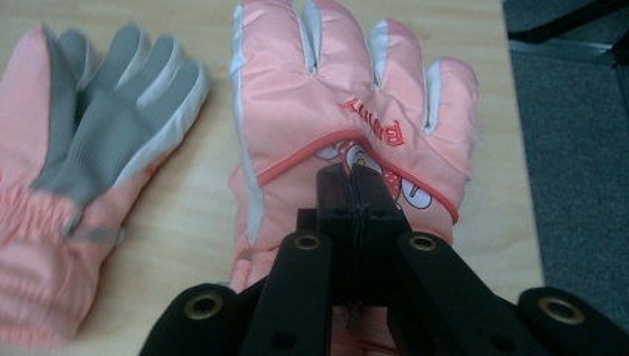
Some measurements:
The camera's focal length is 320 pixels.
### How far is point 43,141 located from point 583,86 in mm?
Best guess: 1371 mm.

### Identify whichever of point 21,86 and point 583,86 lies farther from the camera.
Probably point 583,86.

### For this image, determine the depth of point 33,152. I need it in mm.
Close to 182 mm.

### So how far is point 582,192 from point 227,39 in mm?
It's about 1011 mm.

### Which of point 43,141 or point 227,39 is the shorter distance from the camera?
Closer: point 43,141

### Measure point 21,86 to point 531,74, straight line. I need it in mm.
It comes to 1294 mm.

